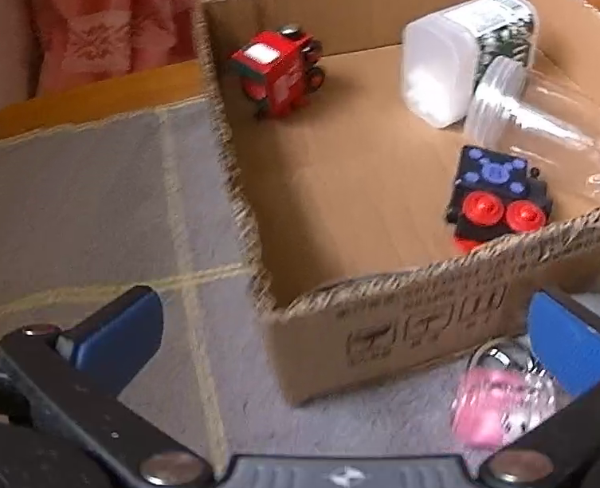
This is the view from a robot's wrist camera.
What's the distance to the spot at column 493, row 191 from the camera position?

About 27.5 cm

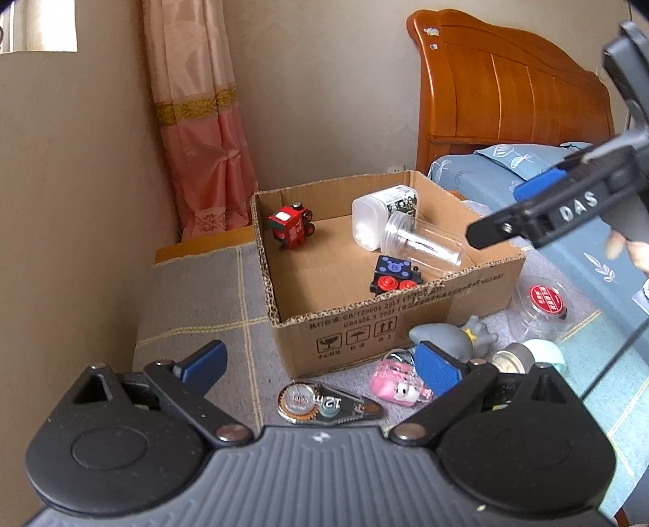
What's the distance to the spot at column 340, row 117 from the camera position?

About 105.1 cm

